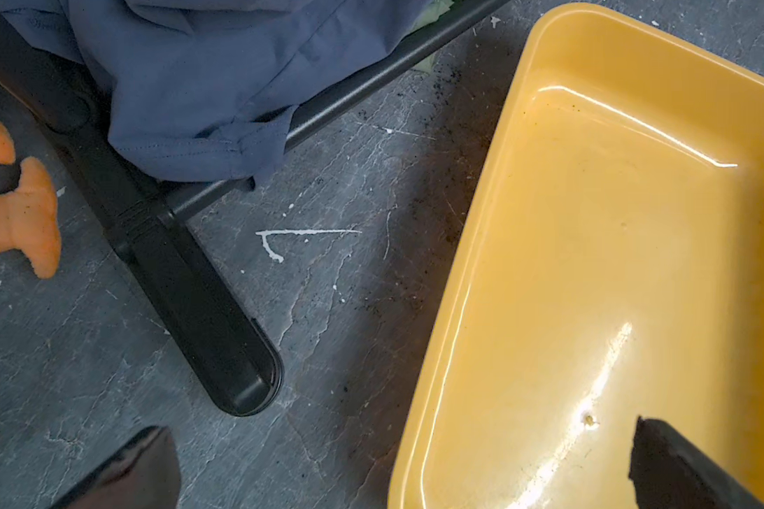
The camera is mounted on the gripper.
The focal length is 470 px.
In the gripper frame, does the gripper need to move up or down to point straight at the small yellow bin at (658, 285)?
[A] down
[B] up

[A]

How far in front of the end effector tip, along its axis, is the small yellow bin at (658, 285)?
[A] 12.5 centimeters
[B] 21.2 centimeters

[B]

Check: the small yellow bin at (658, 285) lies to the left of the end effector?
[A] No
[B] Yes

[A]

